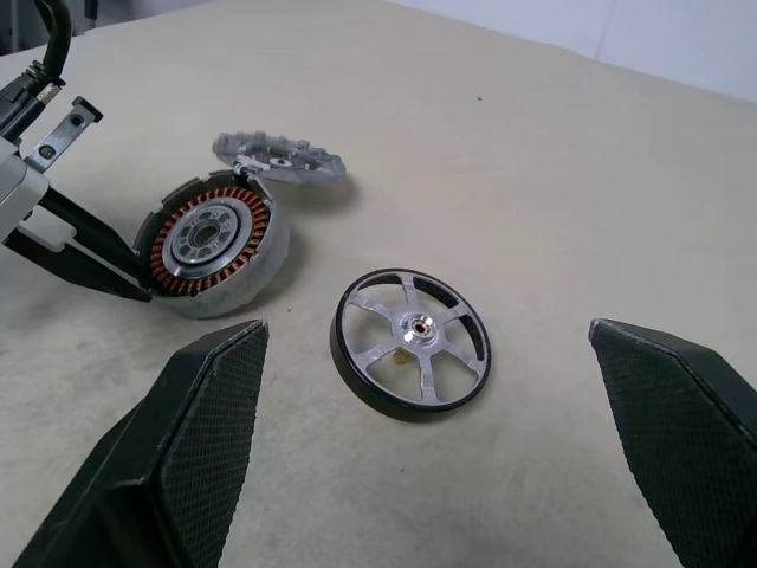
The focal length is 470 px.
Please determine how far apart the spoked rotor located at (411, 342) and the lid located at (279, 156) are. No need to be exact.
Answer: 0.15 m
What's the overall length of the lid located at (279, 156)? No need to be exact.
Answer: 0.09 m
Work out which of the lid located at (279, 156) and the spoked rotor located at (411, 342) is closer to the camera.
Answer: the spoked rotor
